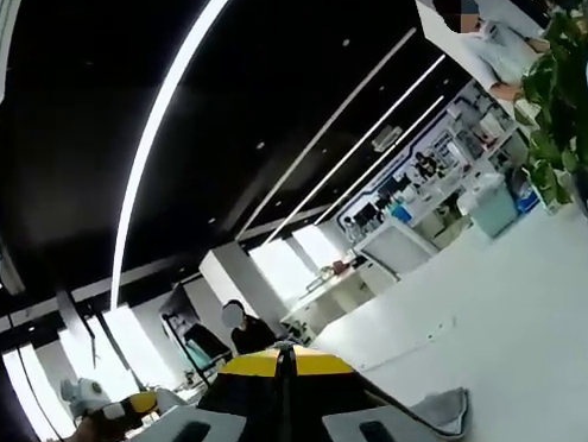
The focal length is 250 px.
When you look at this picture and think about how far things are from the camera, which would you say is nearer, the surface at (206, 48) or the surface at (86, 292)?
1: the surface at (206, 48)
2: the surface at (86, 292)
1
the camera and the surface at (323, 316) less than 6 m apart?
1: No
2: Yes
2
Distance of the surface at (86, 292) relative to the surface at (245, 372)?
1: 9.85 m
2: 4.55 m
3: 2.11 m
2
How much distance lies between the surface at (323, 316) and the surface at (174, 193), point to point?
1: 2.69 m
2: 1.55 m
1
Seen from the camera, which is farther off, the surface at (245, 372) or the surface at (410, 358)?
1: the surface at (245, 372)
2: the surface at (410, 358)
2
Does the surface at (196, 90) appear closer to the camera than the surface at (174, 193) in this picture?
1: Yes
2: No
1
